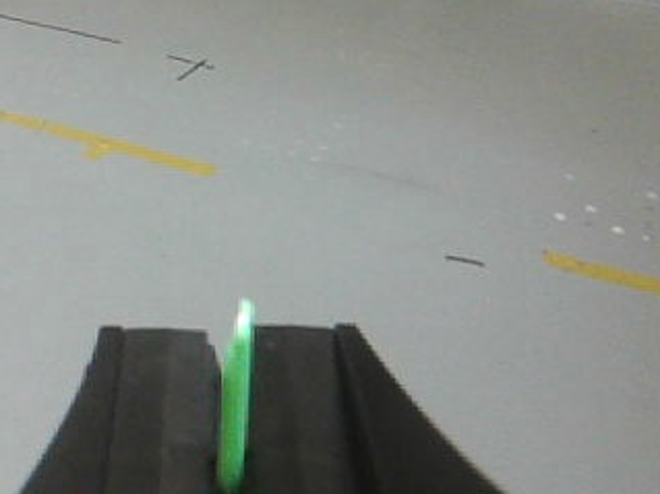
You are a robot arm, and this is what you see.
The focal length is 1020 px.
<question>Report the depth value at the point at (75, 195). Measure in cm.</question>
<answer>195.8 centimeters</answer>
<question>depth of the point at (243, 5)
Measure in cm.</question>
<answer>279.3 centimeters</answer>
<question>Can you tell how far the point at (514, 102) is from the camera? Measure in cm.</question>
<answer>241.1 centimeters</answer>
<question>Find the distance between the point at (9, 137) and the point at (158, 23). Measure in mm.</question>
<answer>686 millimeters</answer>
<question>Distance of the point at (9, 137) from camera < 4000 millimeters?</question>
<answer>yes</answer>
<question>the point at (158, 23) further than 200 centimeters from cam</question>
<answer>yes</answer>
